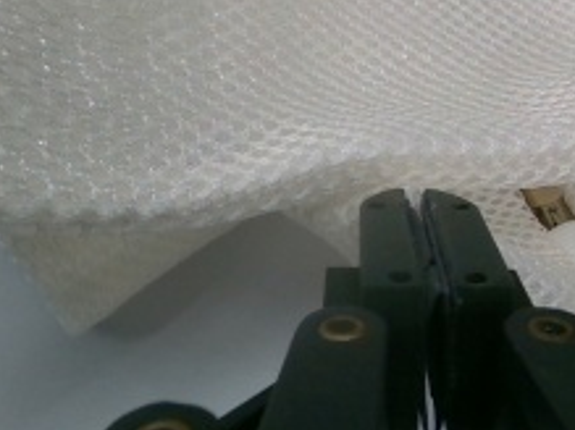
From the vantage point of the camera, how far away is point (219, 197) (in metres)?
0.11

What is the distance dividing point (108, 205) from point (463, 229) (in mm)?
62

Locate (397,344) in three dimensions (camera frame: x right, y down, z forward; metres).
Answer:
(0.015, 0.018, 0.078)

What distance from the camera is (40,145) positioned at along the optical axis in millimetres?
106

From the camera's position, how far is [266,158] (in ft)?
0.39

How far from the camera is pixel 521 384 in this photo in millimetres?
63

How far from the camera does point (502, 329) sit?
6.9 centimetres

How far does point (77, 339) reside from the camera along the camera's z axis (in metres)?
0.18

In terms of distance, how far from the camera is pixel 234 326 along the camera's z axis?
18.7 cm

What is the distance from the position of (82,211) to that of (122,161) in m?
0.01

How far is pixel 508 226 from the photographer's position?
0.523 ft

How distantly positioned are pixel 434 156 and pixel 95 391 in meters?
0.12

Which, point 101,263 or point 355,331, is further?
point 101,263

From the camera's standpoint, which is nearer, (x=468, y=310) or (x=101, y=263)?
(x=468, y=310)

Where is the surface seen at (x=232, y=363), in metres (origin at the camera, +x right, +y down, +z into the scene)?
(-0.016, 0.046, 0.182)

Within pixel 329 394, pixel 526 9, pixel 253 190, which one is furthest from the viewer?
pixel 526 9

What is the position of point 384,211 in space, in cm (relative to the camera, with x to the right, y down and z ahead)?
(1.7, -0.1, 9.9)

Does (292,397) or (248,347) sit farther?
(248,347)

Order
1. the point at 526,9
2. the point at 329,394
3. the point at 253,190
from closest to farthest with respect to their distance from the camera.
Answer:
1. the point at 329,394
2. the point at 253,190
3. the point at 526,9

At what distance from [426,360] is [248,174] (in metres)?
0.05

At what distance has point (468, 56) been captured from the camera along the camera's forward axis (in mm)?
173

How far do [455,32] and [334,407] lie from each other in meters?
0.15
